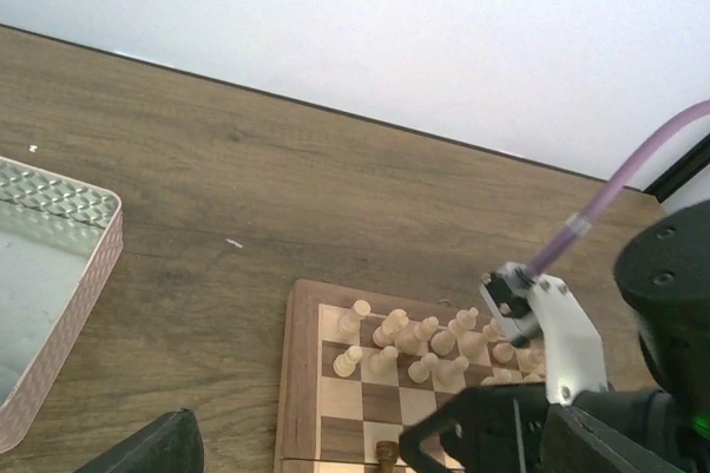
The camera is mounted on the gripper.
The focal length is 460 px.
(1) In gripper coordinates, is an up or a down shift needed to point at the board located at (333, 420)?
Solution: Down.
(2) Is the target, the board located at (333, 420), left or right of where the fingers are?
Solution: Left.
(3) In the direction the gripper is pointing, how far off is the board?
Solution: 0.171 metres.
